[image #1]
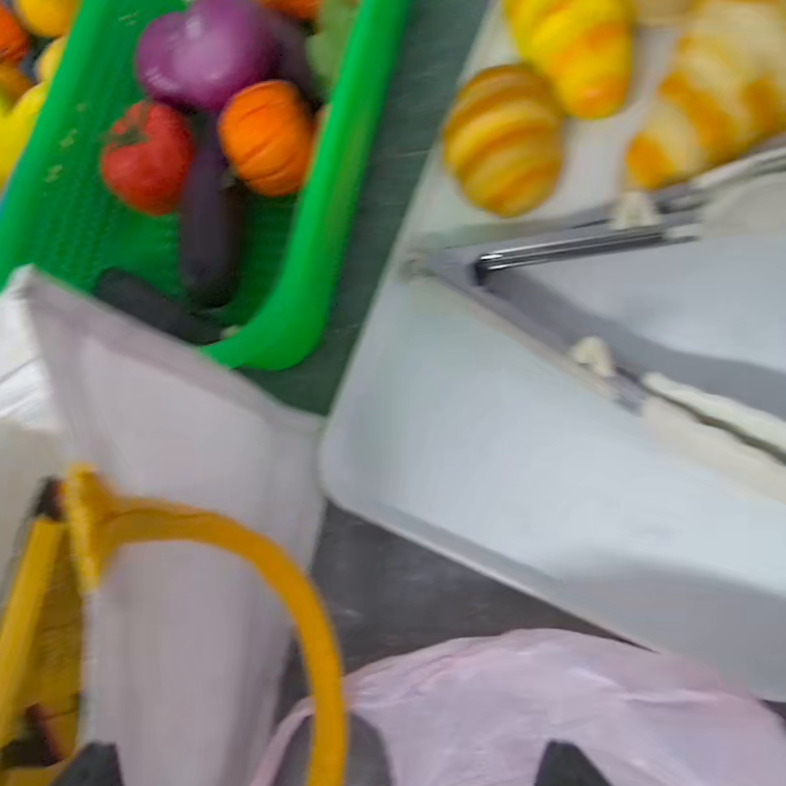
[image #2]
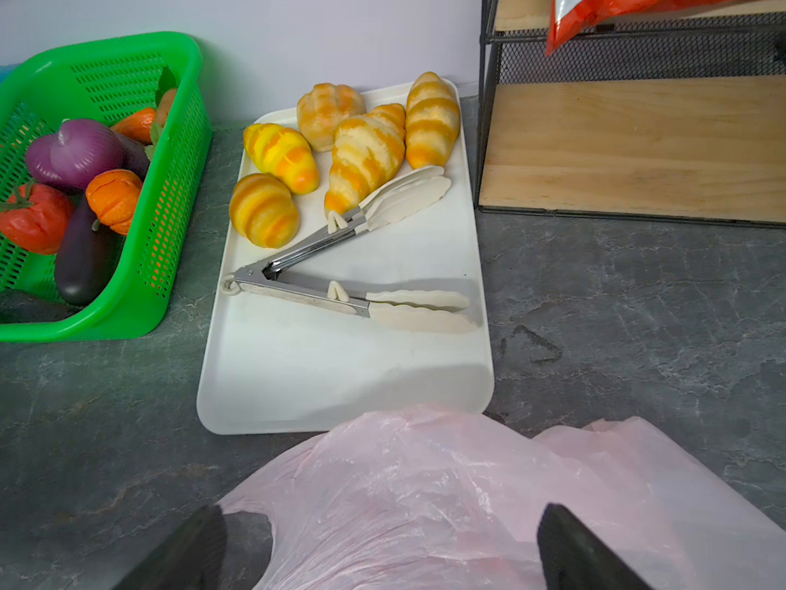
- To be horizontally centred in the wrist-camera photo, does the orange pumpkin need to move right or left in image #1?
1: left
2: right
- 2: right
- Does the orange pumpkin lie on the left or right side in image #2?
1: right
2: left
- 2: left
